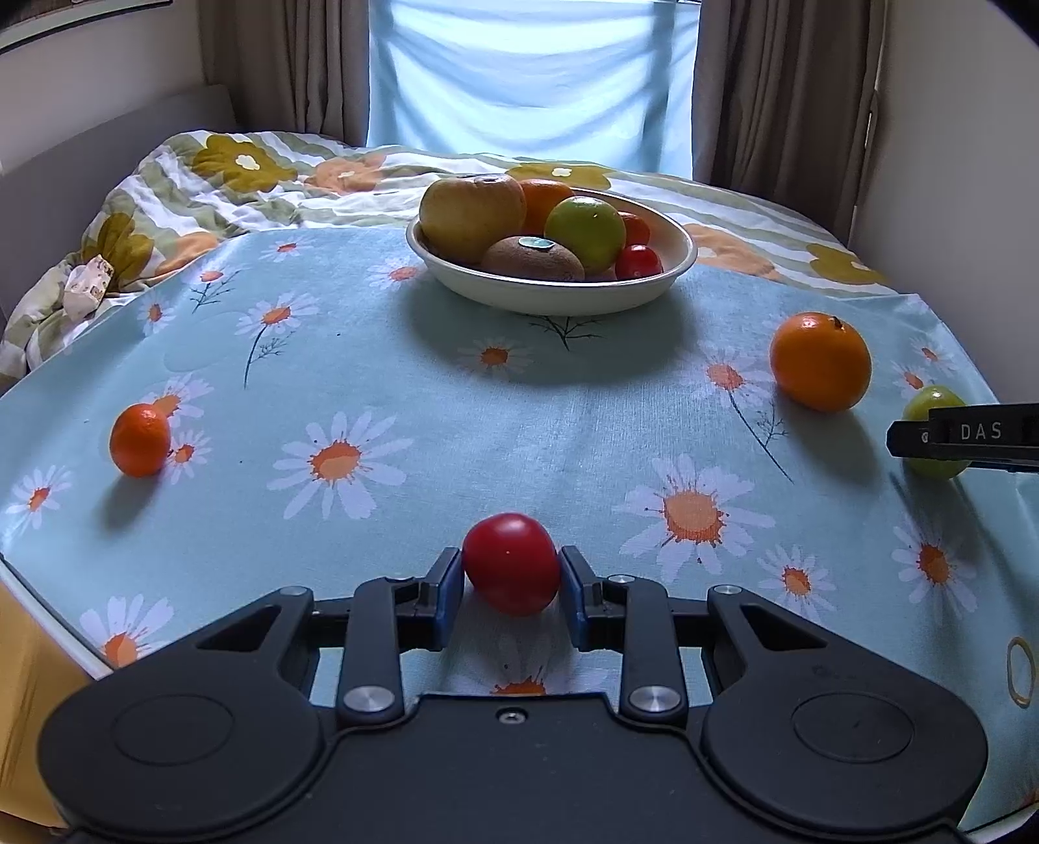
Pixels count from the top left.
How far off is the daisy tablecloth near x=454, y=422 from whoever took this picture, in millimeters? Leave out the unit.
223
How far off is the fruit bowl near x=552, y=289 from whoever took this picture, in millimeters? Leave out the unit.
245
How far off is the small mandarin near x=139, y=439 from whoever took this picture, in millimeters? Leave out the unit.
182
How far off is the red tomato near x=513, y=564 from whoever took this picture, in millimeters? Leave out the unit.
138
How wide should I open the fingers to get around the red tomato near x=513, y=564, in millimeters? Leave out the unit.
28
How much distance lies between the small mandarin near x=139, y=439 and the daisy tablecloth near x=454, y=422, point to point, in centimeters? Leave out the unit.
15.8
